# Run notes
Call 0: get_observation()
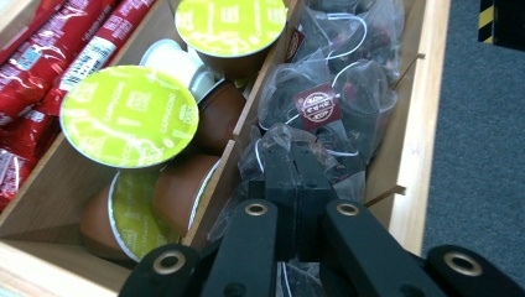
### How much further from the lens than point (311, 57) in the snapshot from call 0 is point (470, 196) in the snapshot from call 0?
Approx. 68.7 centimetres.

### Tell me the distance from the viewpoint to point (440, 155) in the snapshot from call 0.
Approx. 88.5 centimetres.

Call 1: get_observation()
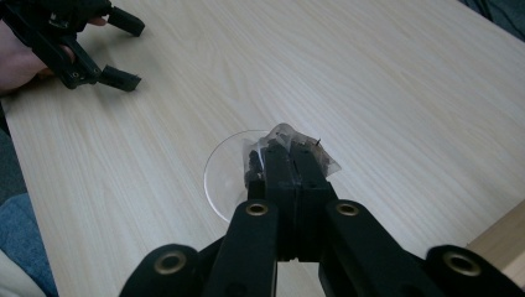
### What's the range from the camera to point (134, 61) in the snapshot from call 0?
Approx. 14.2 centimetres.

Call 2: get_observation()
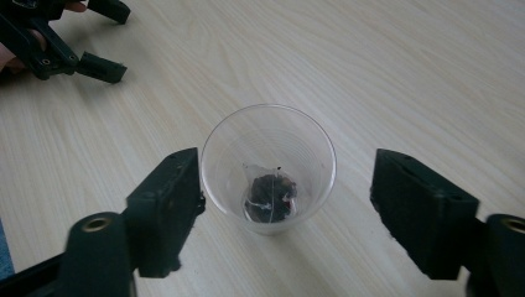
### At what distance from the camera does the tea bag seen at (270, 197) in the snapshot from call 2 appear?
Approx. 22.5 centimetres.

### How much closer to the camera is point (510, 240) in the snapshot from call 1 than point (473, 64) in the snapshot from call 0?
81.4 centimetres.

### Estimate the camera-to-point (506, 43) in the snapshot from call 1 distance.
Approx. 35.5 centimetres.

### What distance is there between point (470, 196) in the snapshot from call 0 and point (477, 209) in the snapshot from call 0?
Approx. 4.2 centimetres.

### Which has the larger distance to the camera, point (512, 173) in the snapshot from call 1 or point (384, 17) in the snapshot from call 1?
Point (384, 17) in the snapshot from call 1.

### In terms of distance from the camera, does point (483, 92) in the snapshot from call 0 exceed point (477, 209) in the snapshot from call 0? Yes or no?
Yes.

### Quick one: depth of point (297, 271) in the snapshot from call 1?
Approx. 23.9 centimetres.

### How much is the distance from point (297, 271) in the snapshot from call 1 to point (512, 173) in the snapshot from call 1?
Approx. 24.4 centimetres.

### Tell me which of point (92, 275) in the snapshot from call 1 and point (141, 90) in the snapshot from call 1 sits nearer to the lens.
Point (92, 275) in the snapshot from call 1.

